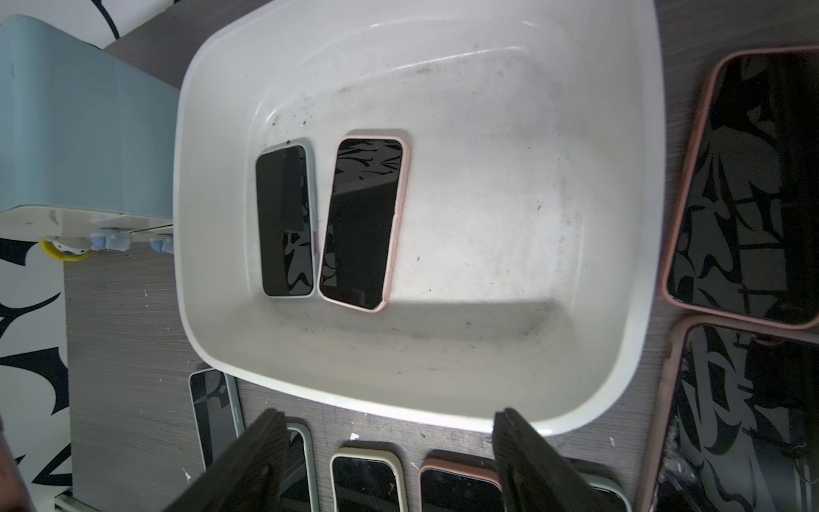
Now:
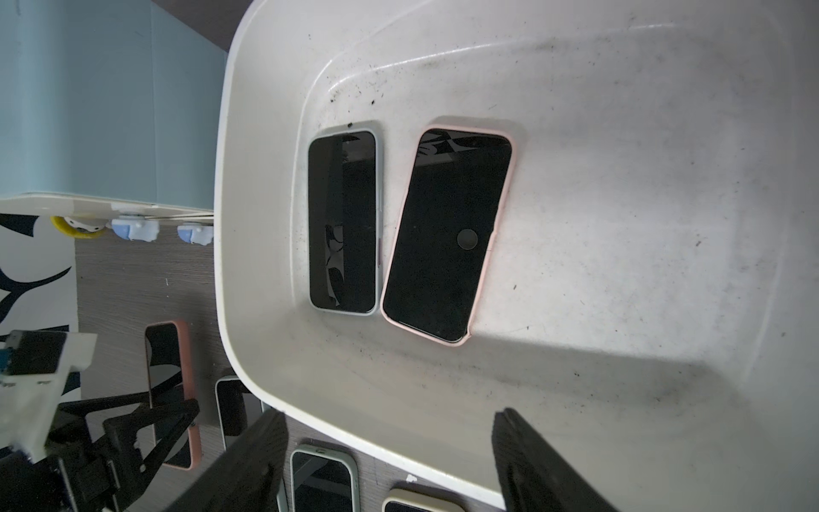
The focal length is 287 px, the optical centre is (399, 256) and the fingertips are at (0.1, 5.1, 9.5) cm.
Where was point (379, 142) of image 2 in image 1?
[308, 154]
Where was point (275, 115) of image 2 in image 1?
[224, 138]
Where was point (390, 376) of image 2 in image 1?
[327, 345]
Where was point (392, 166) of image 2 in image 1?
[320, 172]
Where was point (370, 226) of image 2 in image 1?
[306, 223]
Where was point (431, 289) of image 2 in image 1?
[354, 267]
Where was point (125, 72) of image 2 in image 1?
[96, 111]
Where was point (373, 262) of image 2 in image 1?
[310, 252]
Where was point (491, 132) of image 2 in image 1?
[389, 138]
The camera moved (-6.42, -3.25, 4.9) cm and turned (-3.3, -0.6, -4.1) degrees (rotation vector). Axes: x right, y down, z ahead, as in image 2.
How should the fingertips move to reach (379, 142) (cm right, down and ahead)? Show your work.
In image 1: (308, 154)
Lens distortion: small
Corrected for the turn = (308, 154) rotated by (3.3, 0.6, 4.1) degrees = (317, 129)
Shift in x = 317 − 379 = -62 px
Pixels from centre = 317 − 399 = -82 px
Depth = (focal length × move right − pixels from centre × move ahead) / shift = (287 × (-6.42) − (-82) × 4.9) / (-62) = (-1842.54 − (-401.8)) / (-62) = -1440.74 / (-62) = 23.2 cm
Right of the camera ≈ -1.7 cm
Down from the camera ≈ -8.6 cm
Offset = (right, down, depth) − fingertips = (-1.7, -8.6, 23.2) − (0.1, 5.1, 9.5) = (-1.8, -13.7, 13.7) cm
Between the fingers? no
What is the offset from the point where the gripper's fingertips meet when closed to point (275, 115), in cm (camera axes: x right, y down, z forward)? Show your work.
In image 1: (224, 138)
Lens distortion: small
Corrected for the turn = (224, 138) rotated by (3.3, 0.6, 4.1) degrees = (233, 106)
Shift in x = 233 − 275 = -42 px
Pixels from centre = 233 − 399 = -166 px
Depth = (focal length × move right − pixels from centre × move ahead) / shift = (287 × (-6.42) − (-166) × 4.9) / (-42) = (-1842.54 − (-813.4)) / (-42) = -1029.14 / (-42) = 24.5 cm
Right of the camera ≈ -10.6 cm
Down from the camera ≈ -11.2 cm
Offset = (right, down, depth) − fingertips = (-10.6, -11.2, 24.5) − (0.1, 5.1, 9.5) = (-10.7, -16.3, 15.0) cm
Between the fingers? no
